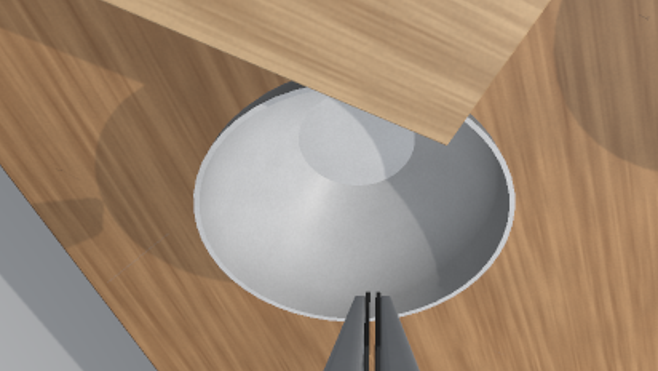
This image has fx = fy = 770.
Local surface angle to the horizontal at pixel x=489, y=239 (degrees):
74°
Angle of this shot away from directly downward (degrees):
40°
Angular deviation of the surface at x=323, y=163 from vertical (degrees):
89°
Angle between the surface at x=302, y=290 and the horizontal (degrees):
70°
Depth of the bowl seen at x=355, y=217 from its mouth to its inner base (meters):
0.03 m
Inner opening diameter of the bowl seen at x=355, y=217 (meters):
0.08 m
